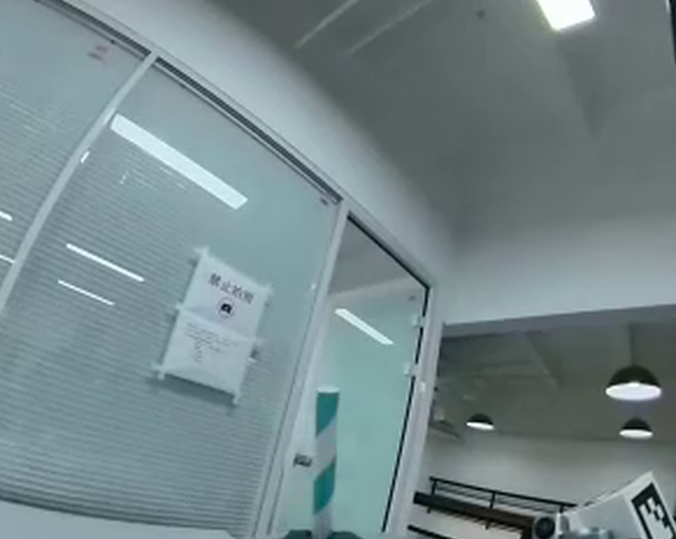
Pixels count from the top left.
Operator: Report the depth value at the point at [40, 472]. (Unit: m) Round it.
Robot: 0.71
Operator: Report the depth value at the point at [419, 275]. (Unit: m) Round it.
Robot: 2.37
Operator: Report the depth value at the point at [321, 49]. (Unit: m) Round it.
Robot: 2.05
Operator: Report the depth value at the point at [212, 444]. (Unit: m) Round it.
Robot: 1.13
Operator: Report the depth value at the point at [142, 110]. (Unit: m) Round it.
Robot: 1.25
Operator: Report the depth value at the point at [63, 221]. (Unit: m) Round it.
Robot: 0.97
